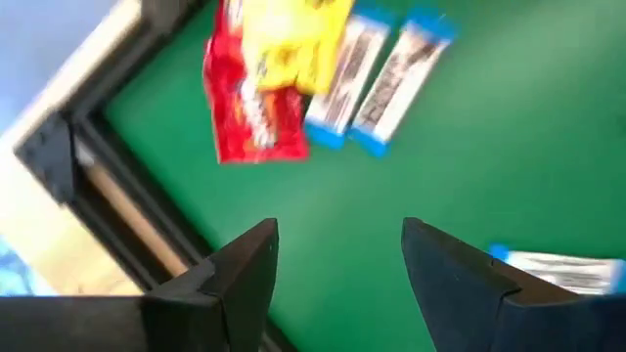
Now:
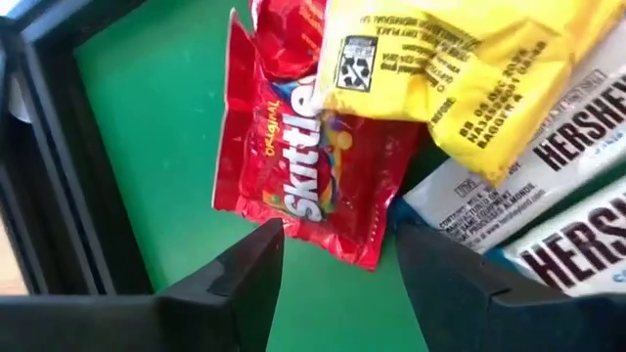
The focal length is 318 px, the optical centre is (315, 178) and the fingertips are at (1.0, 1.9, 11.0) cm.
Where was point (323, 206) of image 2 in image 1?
[273, 134]
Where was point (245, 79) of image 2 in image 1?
[216, 90]
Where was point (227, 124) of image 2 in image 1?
[214, 117]
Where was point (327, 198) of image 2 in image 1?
[274, 130]
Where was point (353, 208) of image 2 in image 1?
[287, 129]
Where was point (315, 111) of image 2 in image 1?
[254, 91]
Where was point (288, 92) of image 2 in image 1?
[239, 88]
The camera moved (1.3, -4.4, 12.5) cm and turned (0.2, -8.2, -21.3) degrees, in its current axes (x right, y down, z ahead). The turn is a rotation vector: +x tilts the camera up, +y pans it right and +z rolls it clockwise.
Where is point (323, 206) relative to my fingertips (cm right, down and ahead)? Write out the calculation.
Same point in image 1: (273, 134)
Lens distortion: small
Without the rotation = (273, 134) rotated by (-0.2, 8.2, 21.3) degrees = (336, 131)
Parallax in y = 131 - 206 = -75 px
Pixels from centre = 131 - 178 = -47 px
Depth = (focal length × move down - pixels from centre × move ahead) / parallax = (318 × (-4.4) - (-47) × 12.5) / (-75) = (-1399.2 - (-587.5)) / (-75) = -811.7 / (-75) = 10.8 cm
Right of the camera = (x - centre x) × depth / focal length = (323 - 315) × 10.8 / 318 = 0.3 cm
Down from the camera = (y - centre y) × depth / focal length = (206 - 178) × 10.8 / 318 = 1.0 cm
From the fingertips = (right, down, depth) - fingertips = (0.3, 1.0, 10.8) - (1.0, 1.9, 11.0) = (-0.7, -0.9, -0.2) cm
Is that point where the fingertips would close? yes
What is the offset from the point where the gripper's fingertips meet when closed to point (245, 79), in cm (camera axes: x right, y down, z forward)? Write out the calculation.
Same point in image 1: (216, 90)
Lens distortion: small
Without the rotation = (216, 90) rotated by (-0.2, 8.2, 21.3) degrees = (300, 72)
Parallax in x = 300 - 245 = 55 px
Pixels from centre = 300 - 315 = -15 px
Depth = (focal length × move right - pixels from centre × move ahead) / parallax = (318 × 1.3 - (-15) × 12.5) / 55 = (413.4 - (-187.5)) / 55 = 600.9 / 55 = 10.9 cm
Right of the camera = (x - centre x) × depth / focal length = (245 - 315) × 10.9 / 318 = -2.4 cm
Down from the camera = (y - centre y) × depth / focal length = (79 - 178) × 10.9 / 318 = -3.4 cm
From the fingertips = (right, down, depth) - fingertips = (-2.4, -3.4, 10.9) - (1.0, 1.9, 11.0) = (-3.4, -5.3, -0.1) cm
Is that point where the fingertips would close? no
